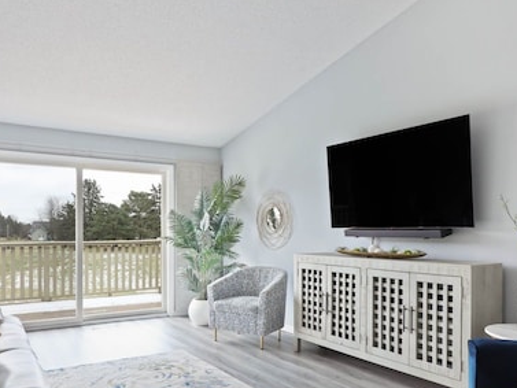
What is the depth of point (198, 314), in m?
5.05
